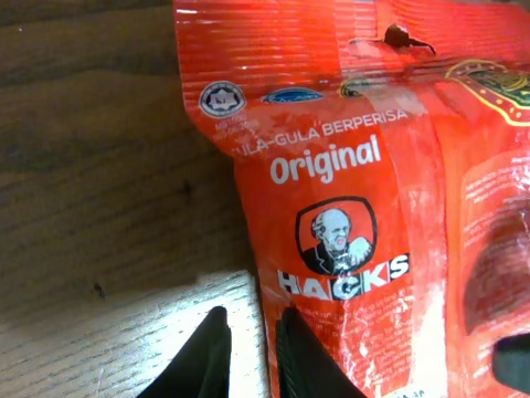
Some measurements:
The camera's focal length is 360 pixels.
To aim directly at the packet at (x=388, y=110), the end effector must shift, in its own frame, up.
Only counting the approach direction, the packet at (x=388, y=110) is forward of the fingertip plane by 0.5 centimetres.
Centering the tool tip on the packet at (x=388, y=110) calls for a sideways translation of 3.0 centimetres to the right.
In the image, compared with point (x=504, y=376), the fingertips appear higher.
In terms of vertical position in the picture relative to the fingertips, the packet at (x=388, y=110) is further up.
